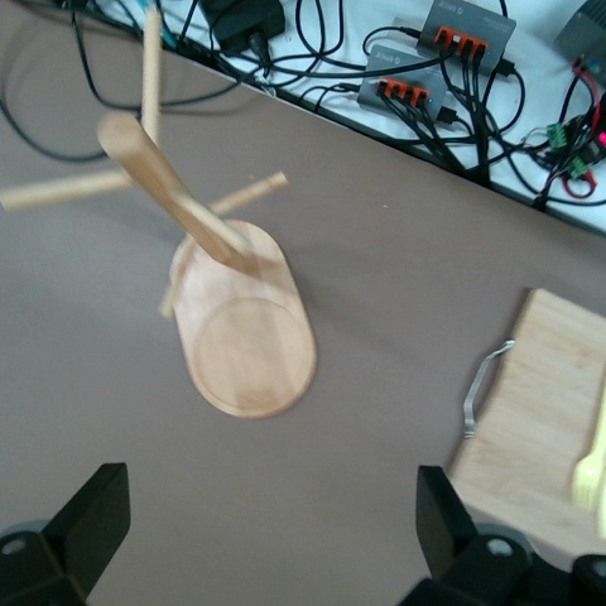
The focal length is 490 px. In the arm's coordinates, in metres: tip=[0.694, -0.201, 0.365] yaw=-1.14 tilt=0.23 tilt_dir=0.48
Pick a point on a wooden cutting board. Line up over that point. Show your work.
Wooden cutting board: at (510, 472)
Spot straight below the gripper: (298, 415)
Offset right in the picture ≈ 0.217 m
Offset up in the picture ≈ -0.060 m
Picture right, in the arm's axes = (cos(yaw), sin(yaw)) = (cos(-1.14), sin(-1.14)) = (0.418, -0.909)
Picture up, in the arm's axes = (-sin(yaw), cos(yaw)) = (0.909, 0.418)
Move = offset right × picture right + offset up × picture up = 0.217 × (0.418, -0.909) + (-0.060) × (0.909, 0.418) = (0.036, -0.222) m
New position = tip + move = (0.694, -0.201) + (0.036, -0.222) = (0.730, -0.423) m
Distance to move = √(0.036² + (-0.222)²) = 0.225 m
Lined up to begin with (within 0.02 m)? 0.225 ≥ 0.02, so no
